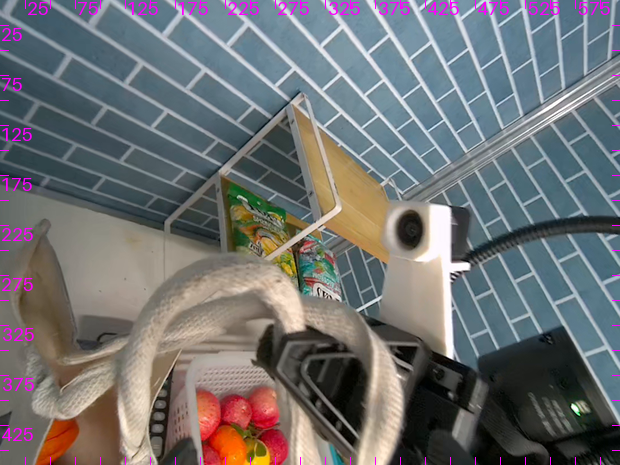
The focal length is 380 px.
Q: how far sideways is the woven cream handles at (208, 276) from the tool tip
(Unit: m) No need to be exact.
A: left 0.04 m
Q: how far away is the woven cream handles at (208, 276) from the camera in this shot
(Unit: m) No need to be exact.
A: about 0.15 m
